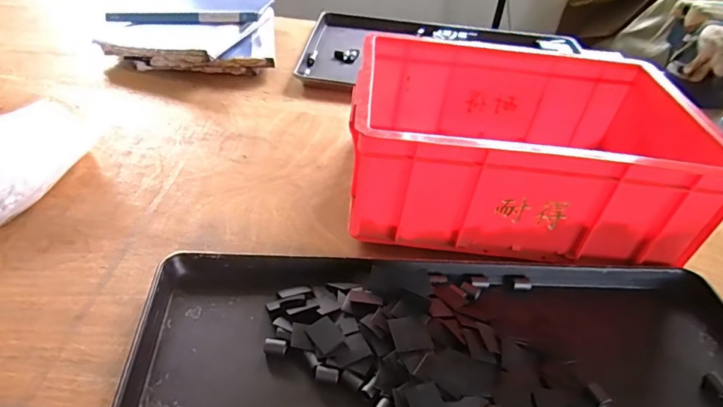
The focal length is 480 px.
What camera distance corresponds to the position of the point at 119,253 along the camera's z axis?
0.52m

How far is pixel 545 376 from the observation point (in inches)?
17.59

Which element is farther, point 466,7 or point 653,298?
point 466,7

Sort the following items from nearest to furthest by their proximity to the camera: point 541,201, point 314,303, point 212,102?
point 314,303 → point 541,201 → point 212,102

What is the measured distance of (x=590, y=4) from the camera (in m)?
2.58

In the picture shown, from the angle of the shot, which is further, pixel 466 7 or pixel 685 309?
pixel 466 7

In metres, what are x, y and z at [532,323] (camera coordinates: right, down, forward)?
(0.175, 0.125, 0.498)

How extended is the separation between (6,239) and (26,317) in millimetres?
132

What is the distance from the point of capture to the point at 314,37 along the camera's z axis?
1088 millimetres

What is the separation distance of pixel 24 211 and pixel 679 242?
2.489 feet

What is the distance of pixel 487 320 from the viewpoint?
47.4 cm

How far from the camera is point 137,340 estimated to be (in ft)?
1.33

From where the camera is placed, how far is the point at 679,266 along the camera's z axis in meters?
0.58

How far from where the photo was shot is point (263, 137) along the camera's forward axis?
75.5cm

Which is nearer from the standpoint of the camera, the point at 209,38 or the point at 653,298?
the point at 653,298

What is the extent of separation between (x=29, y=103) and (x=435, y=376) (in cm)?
75.5

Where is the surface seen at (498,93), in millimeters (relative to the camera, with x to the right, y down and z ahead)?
(204, -163, 758)

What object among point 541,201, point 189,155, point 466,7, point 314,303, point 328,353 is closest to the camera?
point 328,353

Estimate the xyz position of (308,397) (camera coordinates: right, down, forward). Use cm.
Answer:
(-4.7, 16.9, 40.0)

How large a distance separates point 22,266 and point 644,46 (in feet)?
8.39

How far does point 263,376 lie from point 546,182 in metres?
0.35

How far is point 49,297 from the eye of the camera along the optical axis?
1.500 ft

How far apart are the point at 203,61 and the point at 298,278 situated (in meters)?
0.53
